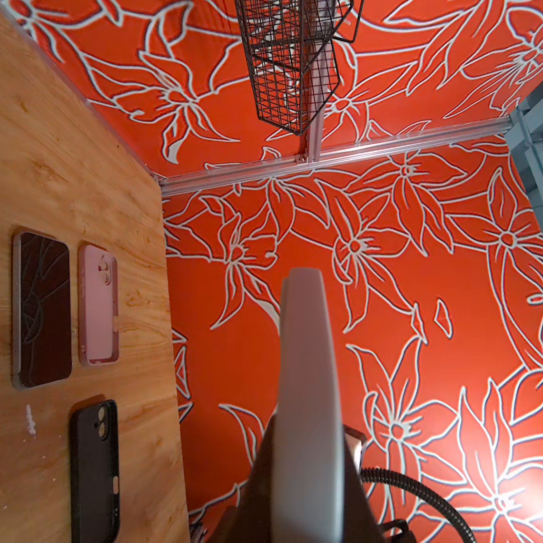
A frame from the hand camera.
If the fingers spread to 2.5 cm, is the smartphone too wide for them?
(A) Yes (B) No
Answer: A
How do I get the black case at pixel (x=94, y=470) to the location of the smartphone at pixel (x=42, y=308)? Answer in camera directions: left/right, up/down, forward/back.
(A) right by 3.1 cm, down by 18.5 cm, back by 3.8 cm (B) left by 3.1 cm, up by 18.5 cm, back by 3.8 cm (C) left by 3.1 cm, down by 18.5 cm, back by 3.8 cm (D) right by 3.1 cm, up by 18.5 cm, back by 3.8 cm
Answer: B
